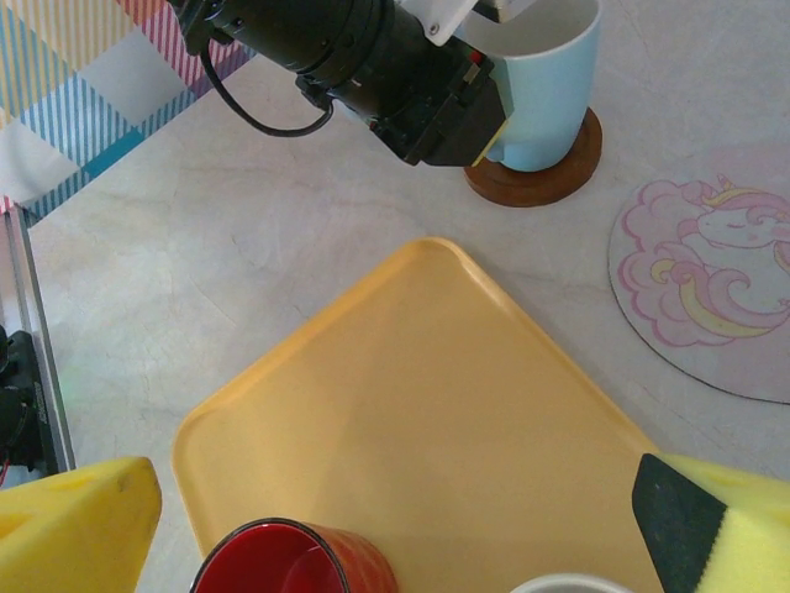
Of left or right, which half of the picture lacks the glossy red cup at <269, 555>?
right
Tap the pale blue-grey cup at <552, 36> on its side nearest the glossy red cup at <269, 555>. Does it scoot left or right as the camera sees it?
right
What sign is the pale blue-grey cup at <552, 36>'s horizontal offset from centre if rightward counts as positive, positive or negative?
positive
